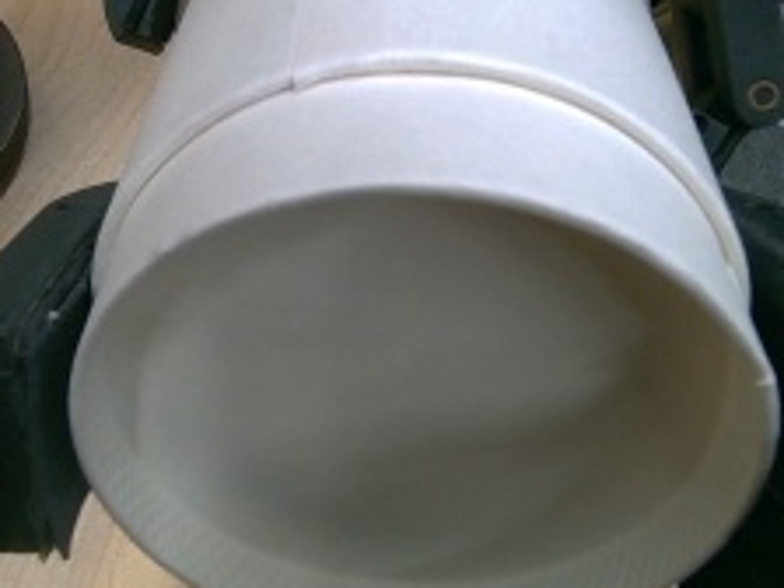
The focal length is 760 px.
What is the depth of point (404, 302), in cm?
6.8
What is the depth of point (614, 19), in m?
0.078
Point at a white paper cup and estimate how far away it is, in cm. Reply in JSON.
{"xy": [421, 386], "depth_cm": 7.3}
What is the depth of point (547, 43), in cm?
6.8
